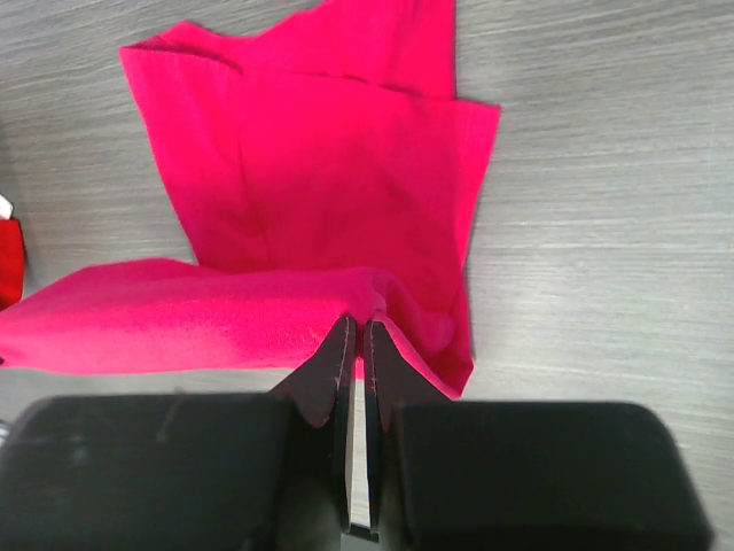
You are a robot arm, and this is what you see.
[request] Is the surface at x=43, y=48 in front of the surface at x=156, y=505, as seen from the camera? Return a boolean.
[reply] false
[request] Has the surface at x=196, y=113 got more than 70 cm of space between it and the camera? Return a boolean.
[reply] false
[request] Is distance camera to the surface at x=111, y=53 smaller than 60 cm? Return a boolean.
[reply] true
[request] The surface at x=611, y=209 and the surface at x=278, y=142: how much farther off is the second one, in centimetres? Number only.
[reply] 5.6
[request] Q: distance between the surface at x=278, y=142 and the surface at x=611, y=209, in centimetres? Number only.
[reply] 20.9
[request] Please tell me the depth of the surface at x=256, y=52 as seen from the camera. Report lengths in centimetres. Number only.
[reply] 28.4
